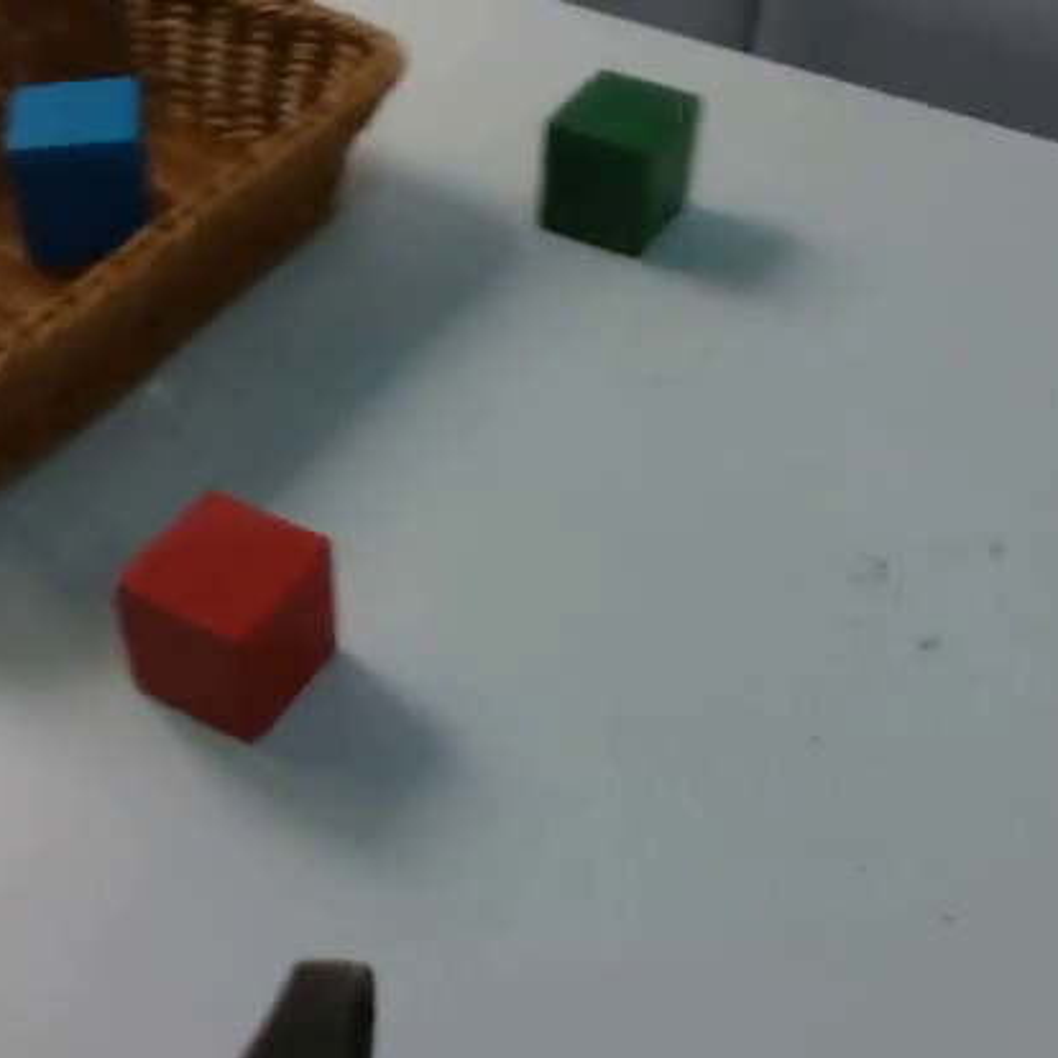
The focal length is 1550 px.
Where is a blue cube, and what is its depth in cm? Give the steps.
Location: (75, 146)
Edge pixels: (10, 180), (148, 168)
Apparent size = sqrt((148 - 10)^2 + (180 - 168)^2) = 139 px
Real size: about 5.4 cm
Depth = focal length * real size / apparent size = 1550 * 5.4 / 139 = 60.2 cm
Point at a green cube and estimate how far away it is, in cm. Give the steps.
Location: (622, 139)
Edge pixels: (596, 244), (637, 80)
Apparent size = sqrt((637 - 596)^2 + (244 - 80)^2) = 169 px
Real size: about 7.0 cm
Depth = focal length * real size / apparent size = 1550 * 7.0 / 169 = 64.2 cm
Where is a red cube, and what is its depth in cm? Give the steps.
Location: (228, 599)
Edge pixels: (130, 562), (324, 660)
Apparent size = sqrt((324 - 130)^2 + (660 - 562)^2) = 217 px
Real size: about 7.2 cm
Depth = focal length * real size / apparent size = 1550 * 7.2 / 217 = 51.4 cm
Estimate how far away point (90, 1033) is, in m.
0.437
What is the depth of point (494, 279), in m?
0.669
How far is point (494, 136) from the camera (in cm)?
74.4
